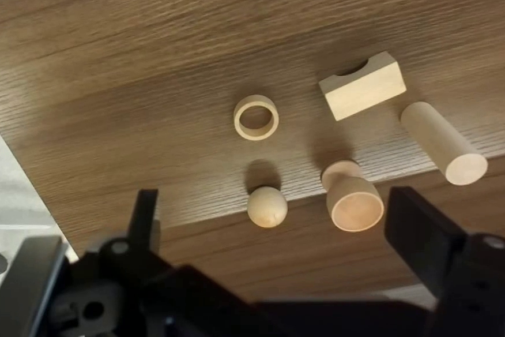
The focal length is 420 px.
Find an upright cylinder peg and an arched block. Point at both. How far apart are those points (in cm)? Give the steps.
Upright cylinder peg: at (444, 142), depth ≈ 33.4 cm
Arched block: at (364, 86), depth ≈ 35.3 cm
Gap in the image plane ≈ 7.3 cm
Depth gap = 35.3 - 33.4 = 1.9 cm
Total distance = √(gap in the image plane² + depth gap²) = √(7.3² + 1.9²) = 7.5 cm
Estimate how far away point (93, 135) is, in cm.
42.3
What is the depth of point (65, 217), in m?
0.484
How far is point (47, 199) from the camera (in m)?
0.470
